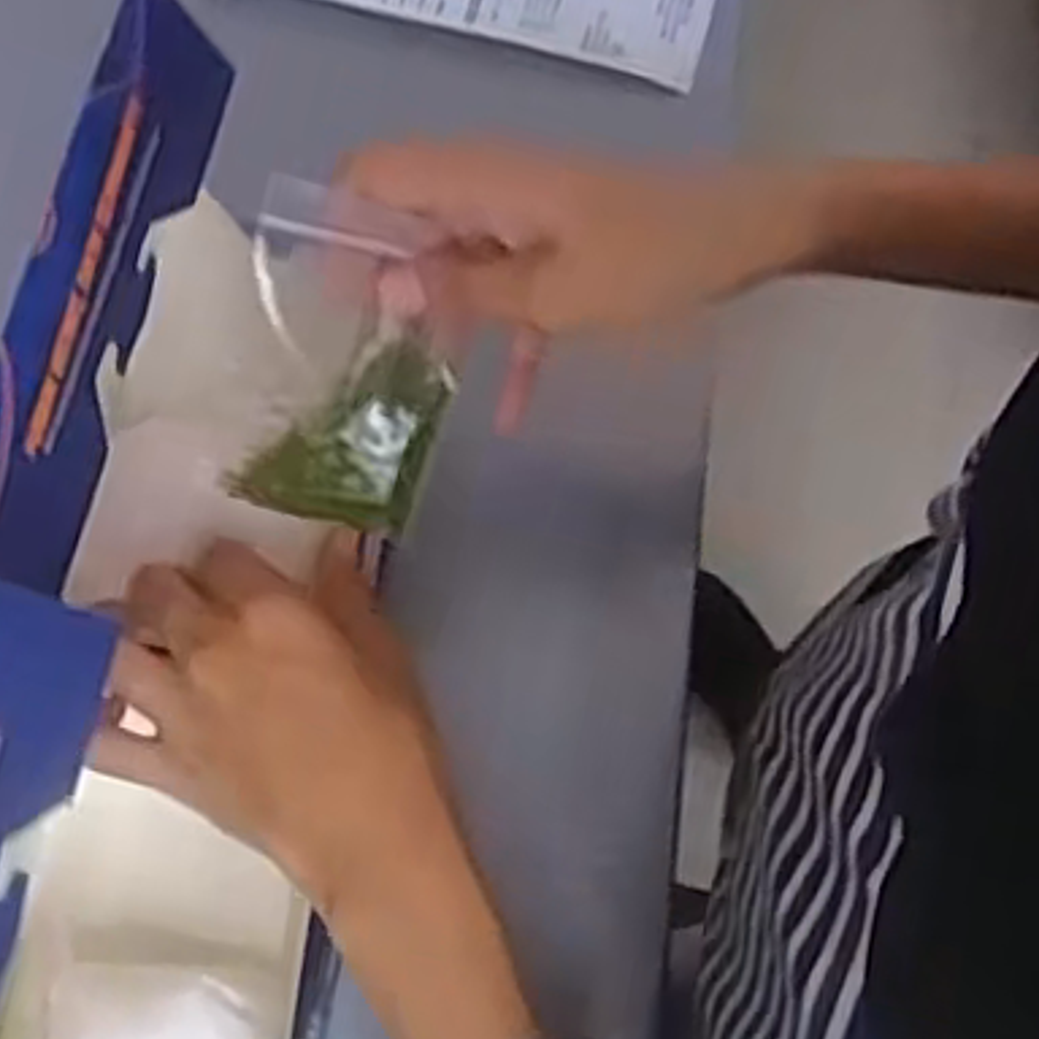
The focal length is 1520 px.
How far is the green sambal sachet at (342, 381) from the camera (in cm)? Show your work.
Edge pixels: (361, 203), (330, 528)
Real span ≈ 9.2 cm
Span in pixels = sqrt((361 - 330)^2 + (528 - 203)^2) = 326 px
Depth = focal length * real span / span in pixels = 1520 * 9.2 / 326 = 42.9 cm
